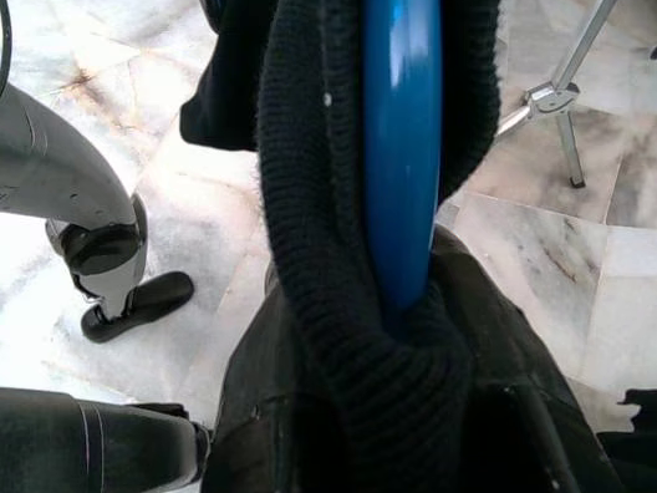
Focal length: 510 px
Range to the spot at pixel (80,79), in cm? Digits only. 107.6
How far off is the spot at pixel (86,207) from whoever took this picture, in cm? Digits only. 47.1
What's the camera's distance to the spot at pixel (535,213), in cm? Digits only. 104.8
